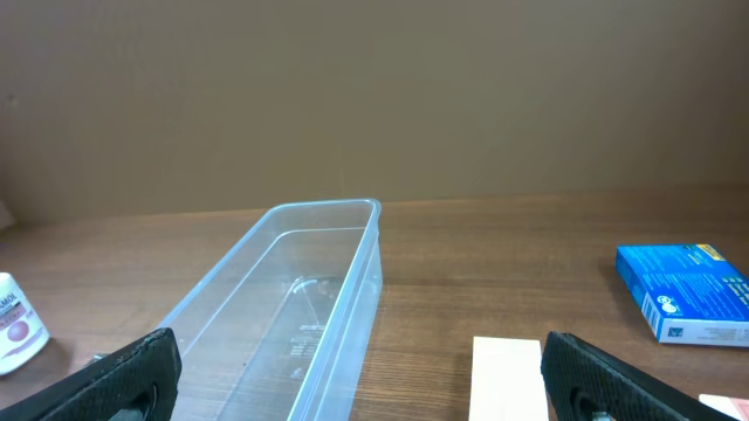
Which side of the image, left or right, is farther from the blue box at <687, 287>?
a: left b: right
a
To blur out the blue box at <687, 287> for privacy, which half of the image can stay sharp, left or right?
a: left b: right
a
